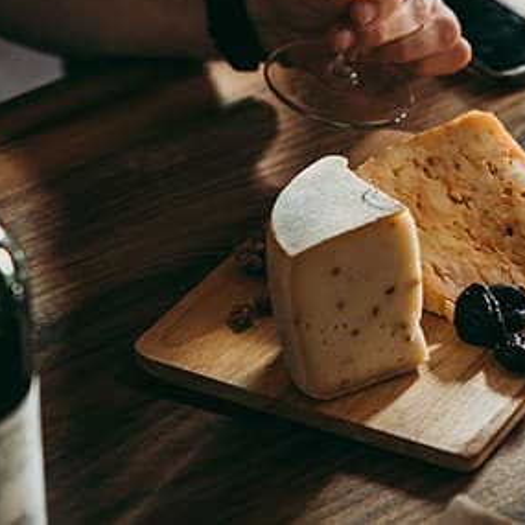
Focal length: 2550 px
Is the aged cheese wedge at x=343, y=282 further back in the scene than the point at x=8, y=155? Nope
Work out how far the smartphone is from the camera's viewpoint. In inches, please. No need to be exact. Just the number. 51
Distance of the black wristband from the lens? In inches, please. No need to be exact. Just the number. 51
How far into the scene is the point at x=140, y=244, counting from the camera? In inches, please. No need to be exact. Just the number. 45
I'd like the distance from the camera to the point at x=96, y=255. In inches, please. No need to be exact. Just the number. 45
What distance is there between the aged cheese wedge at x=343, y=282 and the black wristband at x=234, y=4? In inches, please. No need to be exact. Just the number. 11
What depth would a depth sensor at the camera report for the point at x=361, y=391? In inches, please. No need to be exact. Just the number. 41
